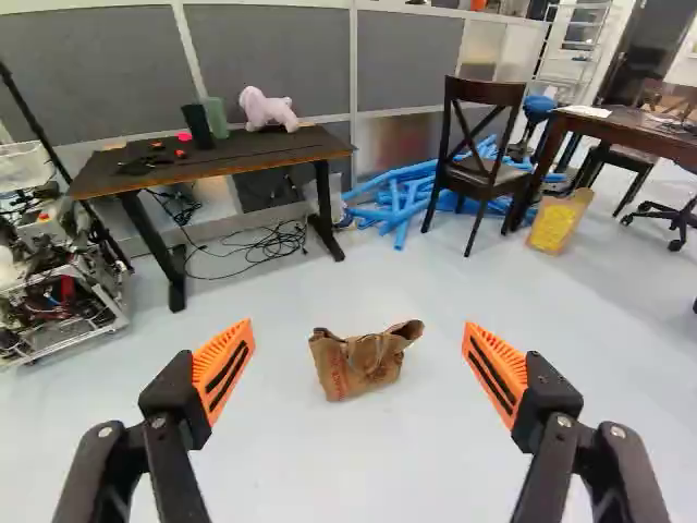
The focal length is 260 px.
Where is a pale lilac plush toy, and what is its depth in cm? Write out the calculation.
Position in the image: (263, 109)
Edges: (243, 108), (291, 110)
Apparent size = √((291 − 243)² + (110 − 108)²) = 48 px
Real size ≈ 23.8 cm
Depth = focal length × real size ÷ apparent size = 260 × 23.8 ÷ 48 = 128.9 cm
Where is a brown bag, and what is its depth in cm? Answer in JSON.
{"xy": [354, 365], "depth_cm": 88.5}
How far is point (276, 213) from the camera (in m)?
1.871
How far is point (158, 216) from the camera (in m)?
1.542
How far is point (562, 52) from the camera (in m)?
5.154
